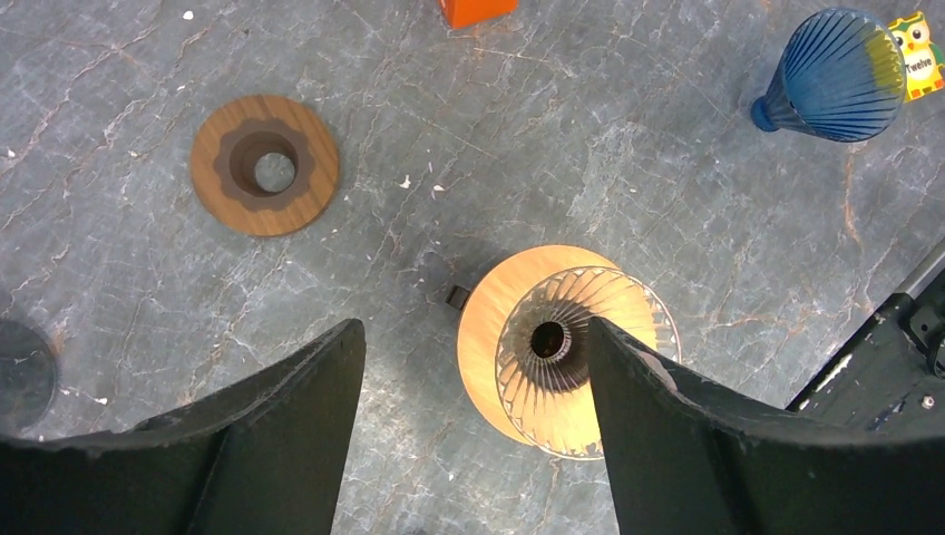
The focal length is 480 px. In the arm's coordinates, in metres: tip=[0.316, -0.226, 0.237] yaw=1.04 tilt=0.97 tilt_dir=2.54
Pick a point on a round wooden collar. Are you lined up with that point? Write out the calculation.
Round wooden collar: pixel (264, 125)
Where the gripper would land if lowered straight down: (447, 316)
Error right in the picture ≈ -0.129 m
Error up in the picture ≈ 0.134 m
Picture right, in the arm's axes = (cos(yaw), sin(yaw)) = (cos(1.04), sin(1.04)) = (0.506, 0.862)
Picture up, in the arm's axes = (-sin(yaw), cos(yaw)) = (-0.862, 0.506)
Move = error right × picture right + error up × picture up = -0.129 × (0.506, 0.862) + 0.134 × (-0.862, 0.506) = (-0.181, -0.043) m
New position = tip + move = (0.316, -0.226) + (-0.181, -0.043) = (0.135, -0.269) m
Distance to move = √((-0.181)² + (-0.043)²) = 0.186 m
Lined up (within 0.02 m)? 0.186 ≥ 0.02, so no
